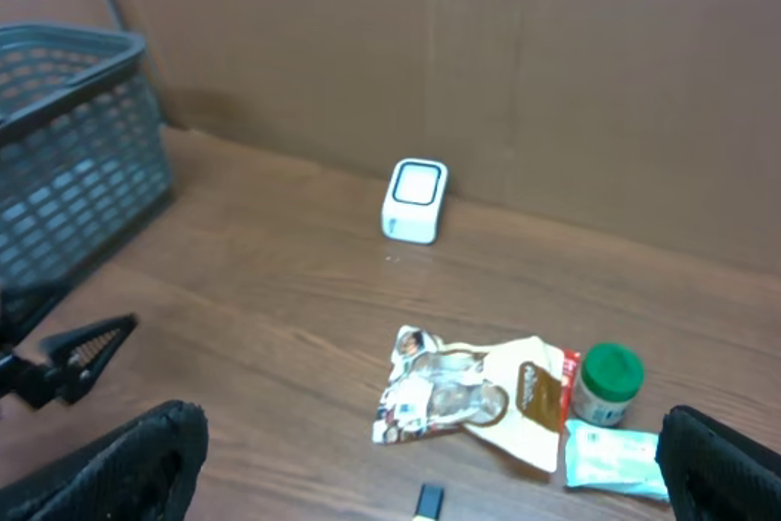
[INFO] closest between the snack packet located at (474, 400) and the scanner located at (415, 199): The snack packet
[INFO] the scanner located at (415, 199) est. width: 93 mm
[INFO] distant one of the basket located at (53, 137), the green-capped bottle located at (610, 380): The basket
